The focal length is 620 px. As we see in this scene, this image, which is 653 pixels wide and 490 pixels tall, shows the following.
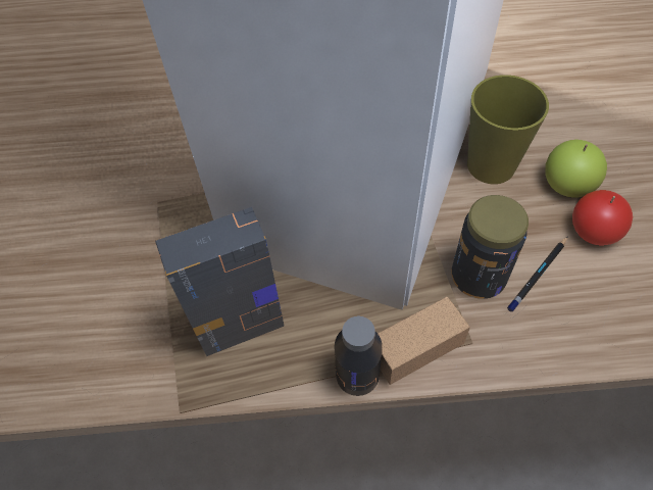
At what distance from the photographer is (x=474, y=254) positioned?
0.636 meters

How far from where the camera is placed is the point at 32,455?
151.5cm

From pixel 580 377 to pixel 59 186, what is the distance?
671 millimetres

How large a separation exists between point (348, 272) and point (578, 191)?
0.991 feet

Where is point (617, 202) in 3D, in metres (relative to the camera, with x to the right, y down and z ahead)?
(0.330, -0.048, 0.699)

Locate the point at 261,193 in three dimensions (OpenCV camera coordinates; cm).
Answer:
(-6.3, -5.0, 60.7)

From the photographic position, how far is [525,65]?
2.986ft

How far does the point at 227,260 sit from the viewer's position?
54.7cm

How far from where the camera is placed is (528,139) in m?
0.716

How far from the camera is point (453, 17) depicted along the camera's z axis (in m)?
0.379

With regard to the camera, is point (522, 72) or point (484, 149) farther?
point (522, 72)

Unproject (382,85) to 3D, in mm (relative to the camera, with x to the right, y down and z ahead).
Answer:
(39, -112, 436)

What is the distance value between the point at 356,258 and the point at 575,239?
0.289 metres

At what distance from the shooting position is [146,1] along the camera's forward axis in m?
0.453

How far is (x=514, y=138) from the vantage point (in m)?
0.705

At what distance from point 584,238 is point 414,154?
34.1cm

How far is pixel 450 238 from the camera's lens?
752 mm

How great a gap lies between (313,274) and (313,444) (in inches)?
36.12

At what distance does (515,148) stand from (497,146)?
0.072ft
